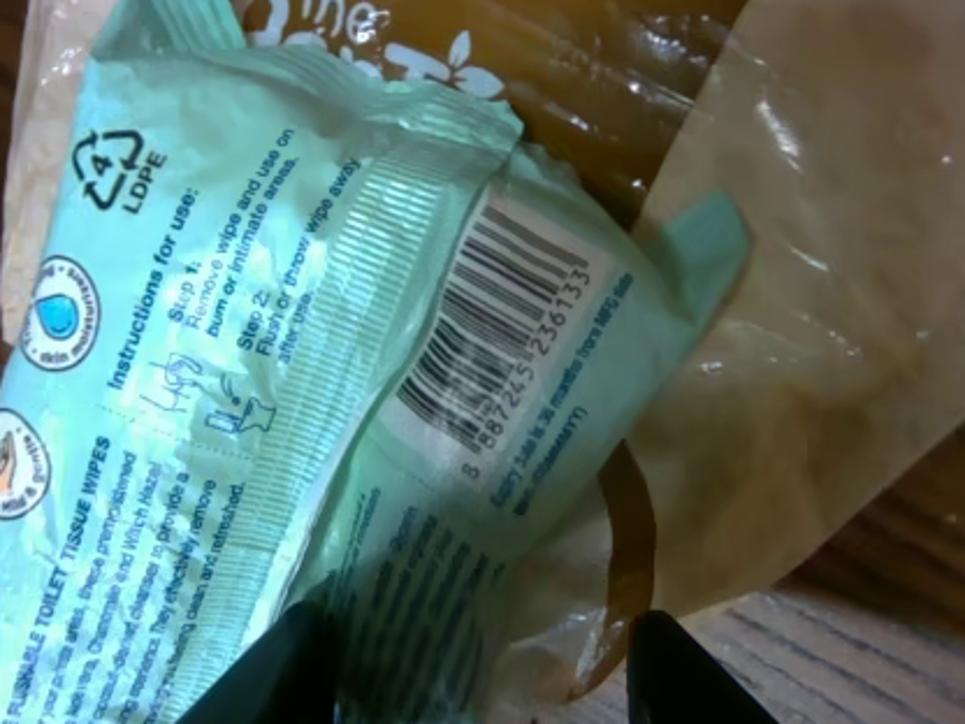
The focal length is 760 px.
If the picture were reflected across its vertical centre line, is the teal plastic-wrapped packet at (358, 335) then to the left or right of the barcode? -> right
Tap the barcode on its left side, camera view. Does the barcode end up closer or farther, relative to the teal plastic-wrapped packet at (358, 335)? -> farther
